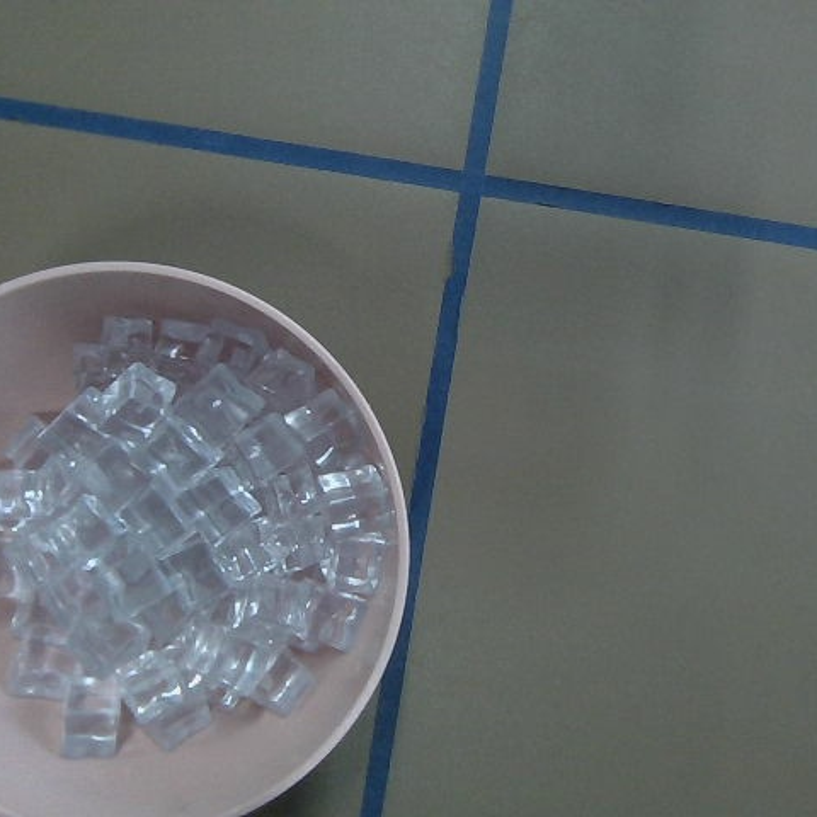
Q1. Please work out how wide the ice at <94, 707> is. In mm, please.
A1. 22

